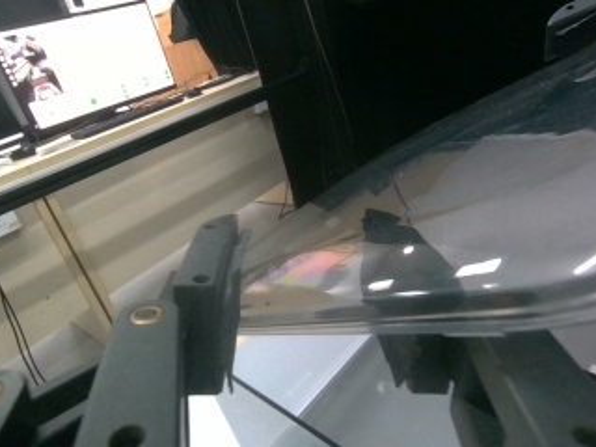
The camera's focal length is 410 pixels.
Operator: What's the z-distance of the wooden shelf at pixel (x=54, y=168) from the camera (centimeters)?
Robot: Maybe 85.5 cm.
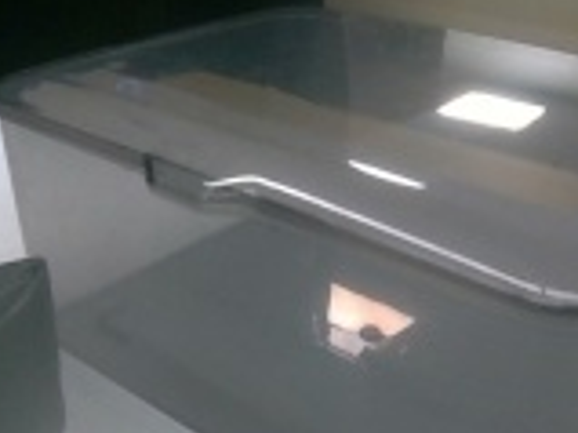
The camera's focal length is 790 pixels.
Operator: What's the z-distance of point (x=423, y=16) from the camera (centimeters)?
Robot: Maybe 162.7 cm.
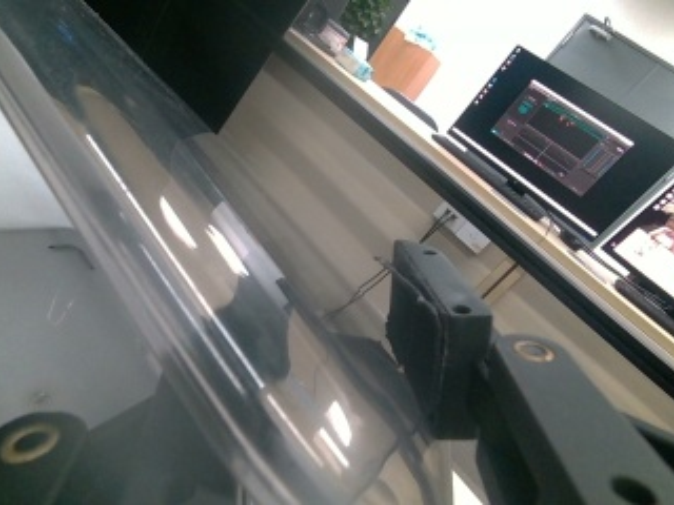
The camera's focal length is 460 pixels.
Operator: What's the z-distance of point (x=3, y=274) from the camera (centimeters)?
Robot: Maybe 22.8 cm.
